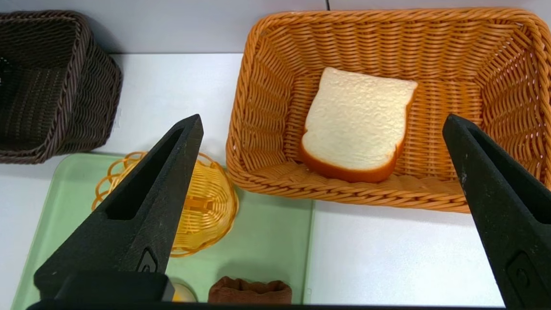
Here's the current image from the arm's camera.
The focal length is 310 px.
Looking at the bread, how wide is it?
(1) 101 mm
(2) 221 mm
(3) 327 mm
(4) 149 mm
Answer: (1) 101 mm
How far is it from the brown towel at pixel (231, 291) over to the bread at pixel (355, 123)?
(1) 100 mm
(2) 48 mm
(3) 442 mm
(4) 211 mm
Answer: (4) 211 mm
